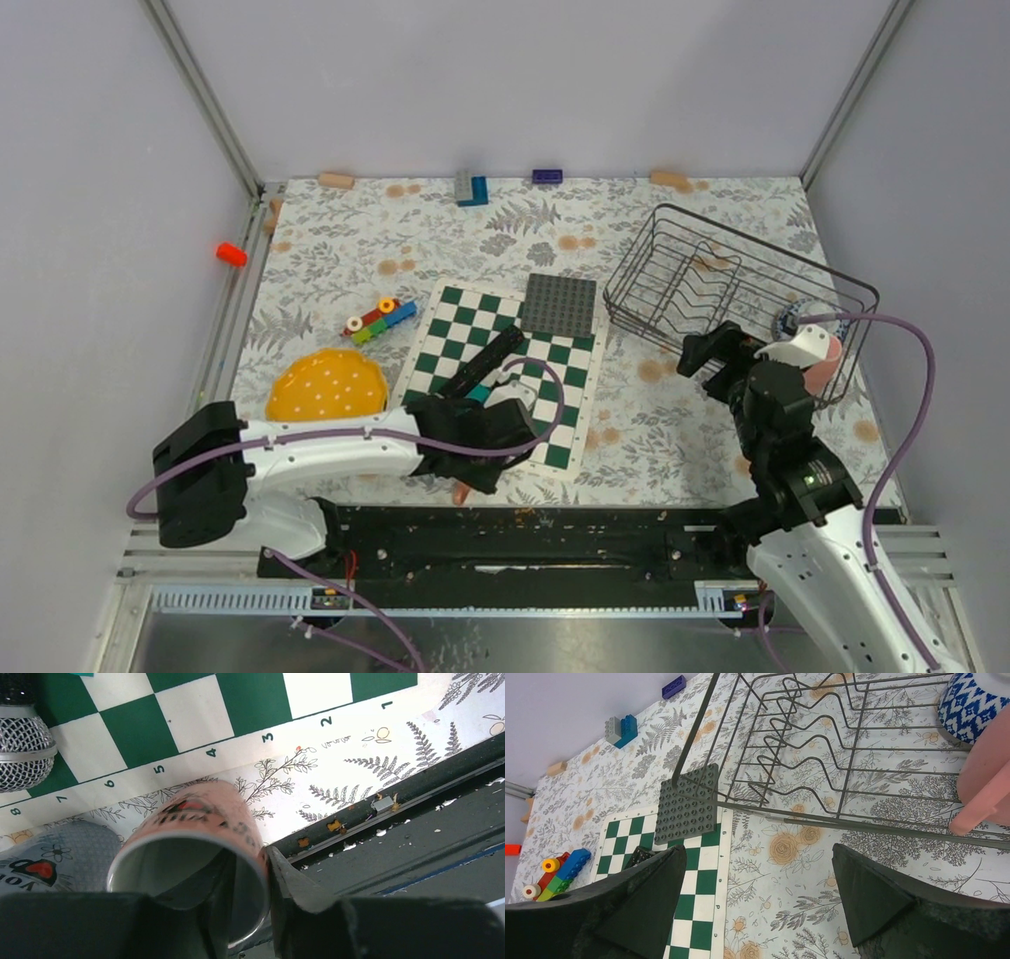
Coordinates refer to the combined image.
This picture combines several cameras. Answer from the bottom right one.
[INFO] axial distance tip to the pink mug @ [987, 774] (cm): 7
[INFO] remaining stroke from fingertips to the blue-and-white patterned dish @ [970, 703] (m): 0.16
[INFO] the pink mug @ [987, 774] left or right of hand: right
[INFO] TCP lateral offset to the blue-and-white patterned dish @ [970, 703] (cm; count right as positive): 21
